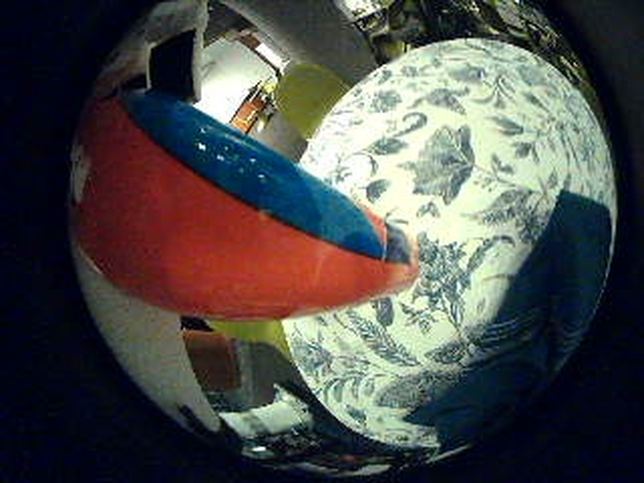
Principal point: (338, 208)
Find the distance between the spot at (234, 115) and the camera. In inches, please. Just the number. 124.4
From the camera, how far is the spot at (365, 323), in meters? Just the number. 0.157
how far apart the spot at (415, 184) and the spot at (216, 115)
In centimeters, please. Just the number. 490.4
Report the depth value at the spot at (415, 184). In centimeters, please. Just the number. 18.5
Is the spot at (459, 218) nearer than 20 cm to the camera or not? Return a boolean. true
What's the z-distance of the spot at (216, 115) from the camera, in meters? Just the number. 2.847
